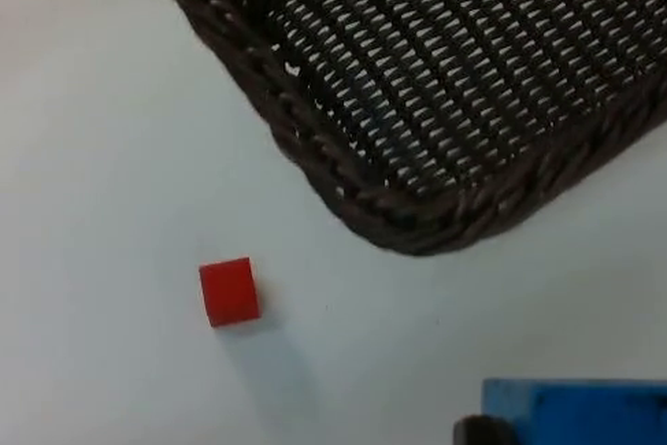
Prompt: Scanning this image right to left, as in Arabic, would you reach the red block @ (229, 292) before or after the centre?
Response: After

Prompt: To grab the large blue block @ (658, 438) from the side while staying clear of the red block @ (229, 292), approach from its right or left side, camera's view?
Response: Right

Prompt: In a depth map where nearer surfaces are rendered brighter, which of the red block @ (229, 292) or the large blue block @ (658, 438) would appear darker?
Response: The red block

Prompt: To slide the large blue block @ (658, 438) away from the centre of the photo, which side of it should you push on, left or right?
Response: Left

